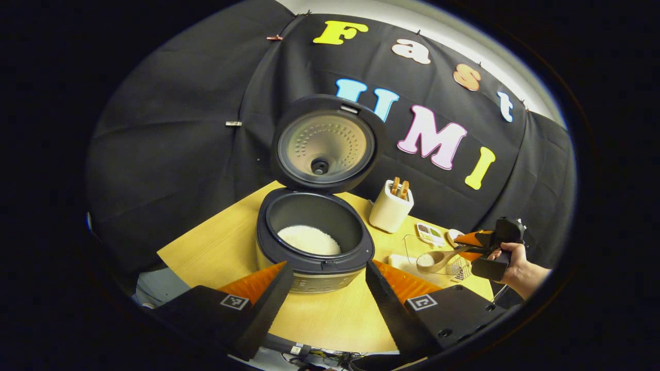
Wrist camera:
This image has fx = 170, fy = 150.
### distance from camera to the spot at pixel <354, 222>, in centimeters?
35.9 centimeters

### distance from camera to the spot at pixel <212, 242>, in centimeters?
30.5 centimeters

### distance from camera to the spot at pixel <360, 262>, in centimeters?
24.9 centimeters

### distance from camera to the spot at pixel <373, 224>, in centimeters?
60.0 centimeters

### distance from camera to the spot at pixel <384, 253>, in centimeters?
47.5 centimeters

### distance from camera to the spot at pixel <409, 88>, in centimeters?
65.8 centimeters

